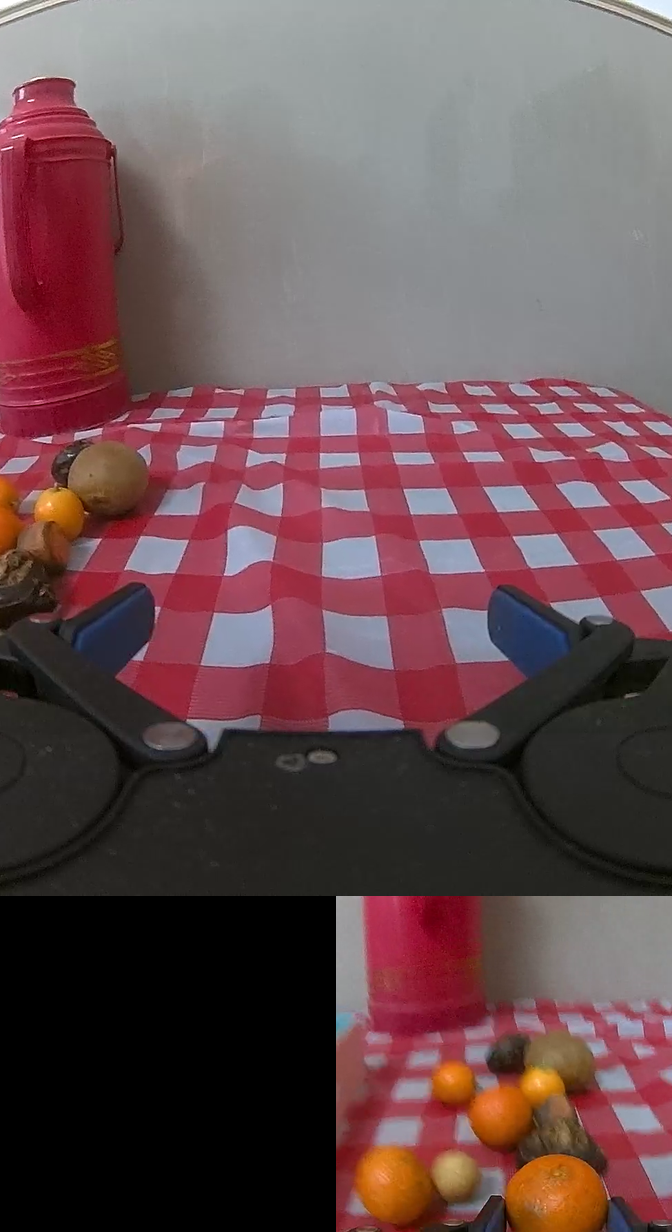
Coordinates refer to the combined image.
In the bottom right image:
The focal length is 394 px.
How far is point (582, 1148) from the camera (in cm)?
20.5
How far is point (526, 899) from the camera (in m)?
0.493
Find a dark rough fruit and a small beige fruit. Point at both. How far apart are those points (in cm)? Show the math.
Dark rough fruit: at (561, 1140), depth ≈ 20.6 cm
Small beige fruit: at (455, 1175), depth ≈ 18.5 cm
Difference across the image ≈ 5.3 cm
Depth difference = 20.6 − 18.5 = 2.1 cm
Distance = √(difference across the image² + depth difference²) = √(5.3² + 2.1²) = 5.7 cm
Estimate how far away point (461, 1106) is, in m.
0.285
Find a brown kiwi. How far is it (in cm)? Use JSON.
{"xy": [561, 1061], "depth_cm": 28.7}
